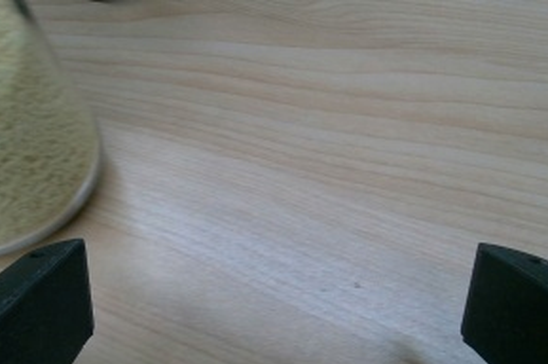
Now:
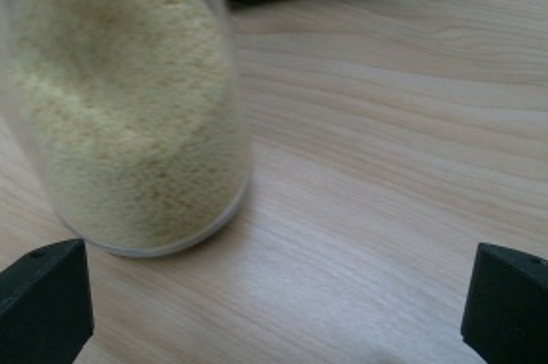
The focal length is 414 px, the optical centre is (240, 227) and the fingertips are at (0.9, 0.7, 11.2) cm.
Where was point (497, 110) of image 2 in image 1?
[363, 75]
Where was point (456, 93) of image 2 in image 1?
[323, 62]
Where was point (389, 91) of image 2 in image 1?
[257, 66]
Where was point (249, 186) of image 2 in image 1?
[103, 173]
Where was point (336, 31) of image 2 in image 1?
[209, 11]
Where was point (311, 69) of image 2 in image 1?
[181, 50]
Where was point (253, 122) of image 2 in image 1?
[115, 109]
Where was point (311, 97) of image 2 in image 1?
[179, 79]
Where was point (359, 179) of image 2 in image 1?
[221, 155]
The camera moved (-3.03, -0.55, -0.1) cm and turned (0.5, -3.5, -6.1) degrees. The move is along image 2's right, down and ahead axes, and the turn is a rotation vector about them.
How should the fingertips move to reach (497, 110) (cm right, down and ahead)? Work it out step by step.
In image 1: (363, 75)
Lens distortion: small
Corrected for the turn = (363, 75) rotated by (-0.5, 3.5, 6.1) degrees = (406, 91)
Shift in x = 406 - 497 = -91 px
Pixels from centre = 406 - 240 = 166 px
Depth = (focal length * move right - pixels from centre * move ahead) / shift = (414 * (-3.03) - 166 * (-0.1)) / (-91) = (-1254.42 - (-16.6)) / (-91) = -1237.82 / (-91) = 13.6 cm
Right of the camera = (x - centre x) * depth / focal length = (497 - 240) * 13.6 / 414 = 8.4 cm
Down from the camera = (y - centre y) * depth / focal length = (110 - 227) * 13.6 / 414 = -3.8 cm
Offset = (right, down, depth) - fingertips = (8.4, -3.8, 13.6) - (0.9, 0.7, 11.2) = (7.5, -4.5, 2.4) cm
Would closing now pinch that exact spot? no
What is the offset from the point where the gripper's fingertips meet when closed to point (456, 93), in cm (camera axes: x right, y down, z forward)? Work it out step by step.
In image 1: (323, 62)
Lens distortion: small
Corrected for the turn = (323, 62) rotated by (-0.5, 3.5, 6.1) degrees = (366, 75)
Shift in x = 366 - 456 = -90 px
Pixels from centre = 366 - 240 = 126 px
Depth = (focal length * move right - pixels from centre * move ahead) / shift = (414 * (-3.03) - 126 * (-0.1)) / (-90) = (-1254.42 - (-12.6)) / (-90) = -1241.82 / (-90) = 13.8 cm
Right of the camera = (x - centre x) * depth / focal length = (456 - 240) * 13.8 / 414 = 7.2 cm
Down from the camera = (y - centre y) * depth / focal length = (93 - 227) * 13.8 / 414 = -4.5 cm
Offset = (right, down, depth) - fingertips = (7.2, -4.5, 13.8) - (0.9, 0.7, 11.2) = (6.3, -5.2, 2.6) cm
Would closing now pinch that exact spot? no
